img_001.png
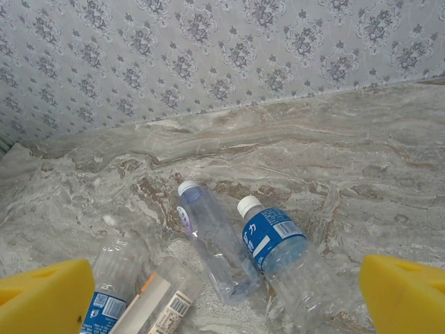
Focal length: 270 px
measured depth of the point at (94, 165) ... 577 mm
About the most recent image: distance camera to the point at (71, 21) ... 489 mm
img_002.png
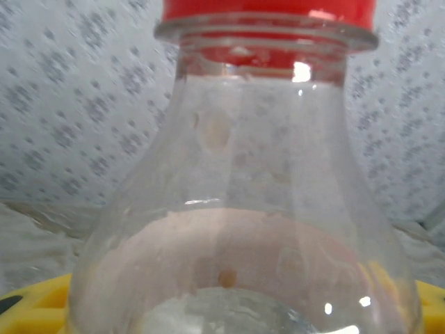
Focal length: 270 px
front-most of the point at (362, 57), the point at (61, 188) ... the point at (362, 57)
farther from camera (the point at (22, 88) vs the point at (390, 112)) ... the point at (390, 112)
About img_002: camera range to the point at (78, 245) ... 515 mm
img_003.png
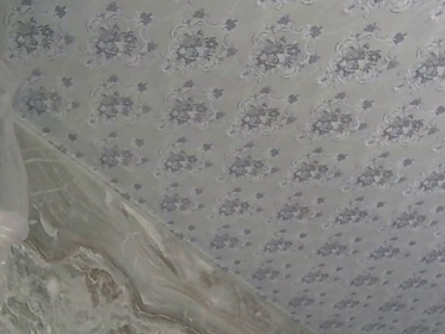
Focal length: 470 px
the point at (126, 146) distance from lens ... 614 mm
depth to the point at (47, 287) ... 500 mm
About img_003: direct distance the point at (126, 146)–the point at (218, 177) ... 130 mm
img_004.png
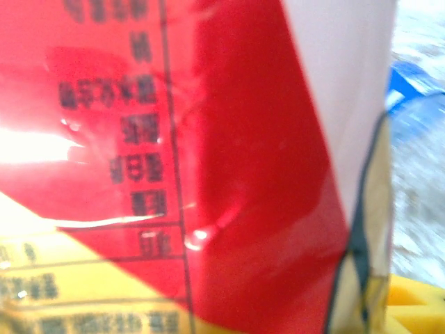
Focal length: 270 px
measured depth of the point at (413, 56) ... 301 mm
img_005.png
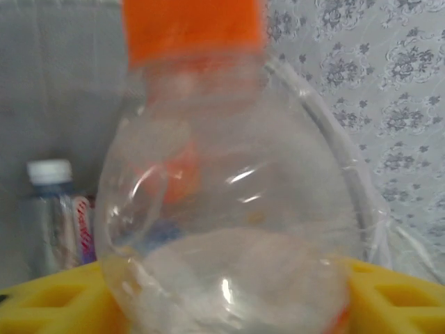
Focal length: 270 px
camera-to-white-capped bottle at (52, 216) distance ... 230 mm
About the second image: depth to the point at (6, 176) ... 531 mm
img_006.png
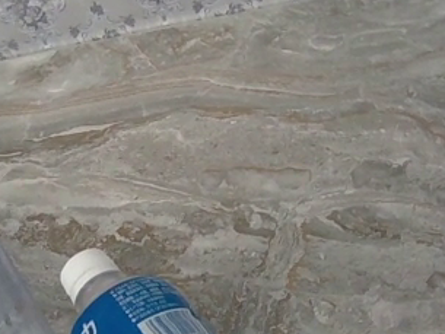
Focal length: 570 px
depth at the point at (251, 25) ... 478 mm
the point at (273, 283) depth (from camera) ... 326 mm
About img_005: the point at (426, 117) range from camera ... 381 mm
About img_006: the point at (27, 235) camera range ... 370 mm
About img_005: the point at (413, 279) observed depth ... 71 mm
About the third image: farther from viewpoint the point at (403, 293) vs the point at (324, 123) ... the point at (403, 293)
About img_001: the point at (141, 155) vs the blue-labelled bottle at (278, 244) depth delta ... 266 mm
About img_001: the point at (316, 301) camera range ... 285 mm
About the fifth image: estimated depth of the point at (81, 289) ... 68 mm
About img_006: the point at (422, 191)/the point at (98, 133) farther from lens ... the point at (98, 133)
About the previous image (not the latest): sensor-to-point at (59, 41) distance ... 172 mm
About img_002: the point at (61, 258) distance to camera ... 489 mm
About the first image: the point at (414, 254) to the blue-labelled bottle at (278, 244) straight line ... 156 mm
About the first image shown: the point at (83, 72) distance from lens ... 570 mm
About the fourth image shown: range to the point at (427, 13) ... 319 mm
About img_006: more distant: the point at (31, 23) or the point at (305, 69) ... the point at (31, 23)
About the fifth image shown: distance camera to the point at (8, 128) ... 197 mm
